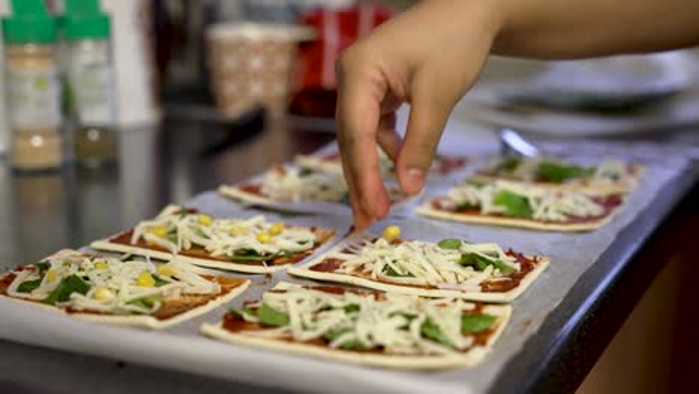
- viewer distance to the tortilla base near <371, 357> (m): 0.733
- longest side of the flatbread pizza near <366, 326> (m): 0.148
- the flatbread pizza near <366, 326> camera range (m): 0.757
